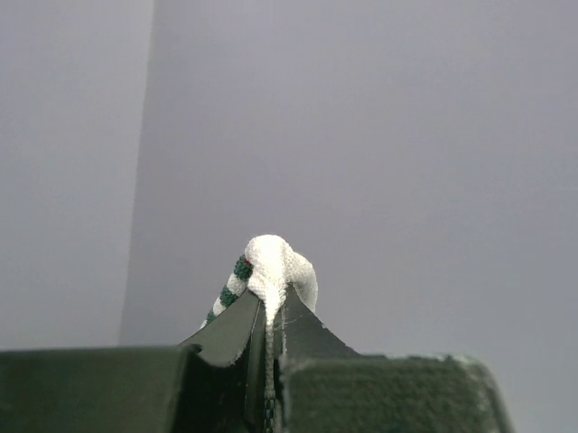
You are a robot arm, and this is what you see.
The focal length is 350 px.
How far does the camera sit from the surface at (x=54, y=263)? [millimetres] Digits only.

455

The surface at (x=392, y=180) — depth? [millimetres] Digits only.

469

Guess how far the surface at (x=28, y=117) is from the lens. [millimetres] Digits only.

416

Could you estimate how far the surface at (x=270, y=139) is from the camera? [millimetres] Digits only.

494

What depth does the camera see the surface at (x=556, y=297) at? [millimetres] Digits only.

456

